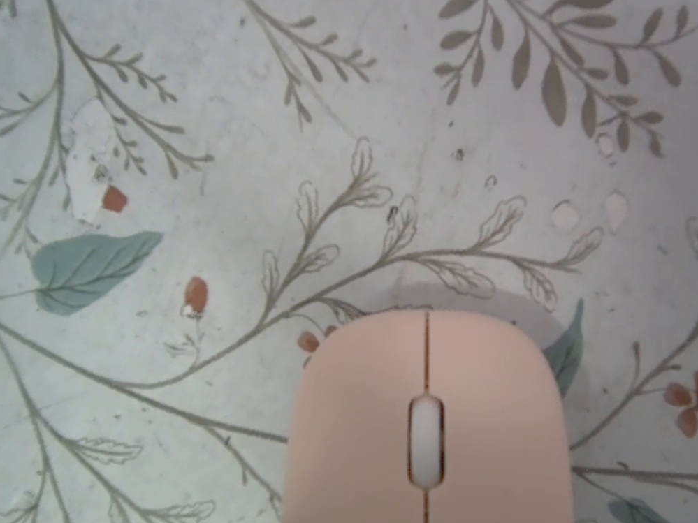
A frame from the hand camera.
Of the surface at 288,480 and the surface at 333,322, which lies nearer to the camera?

surface at 288,480

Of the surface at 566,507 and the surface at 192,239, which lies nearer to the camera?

surface at 566,507

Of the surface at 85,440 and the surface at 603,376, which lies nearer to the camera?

surface at 603,376

